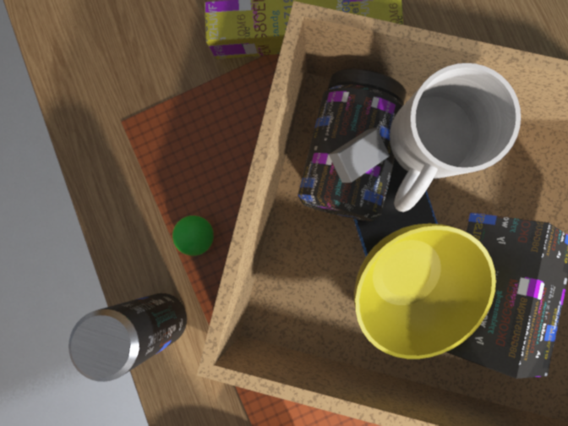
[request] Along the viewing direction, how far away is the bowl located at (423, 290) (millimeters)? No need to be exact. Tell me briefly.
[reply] Approximately 399 mm.
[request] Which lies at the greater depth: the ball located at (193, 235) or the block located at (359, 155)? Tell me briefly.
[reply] I'd go with the ball.
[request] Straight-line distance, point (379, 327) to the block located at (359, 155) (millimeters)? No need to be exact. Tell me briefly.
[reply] About 145 mm, straight-line.
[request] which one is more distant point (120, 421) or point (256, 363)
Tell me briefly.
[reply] Point (120, 421), by depth.
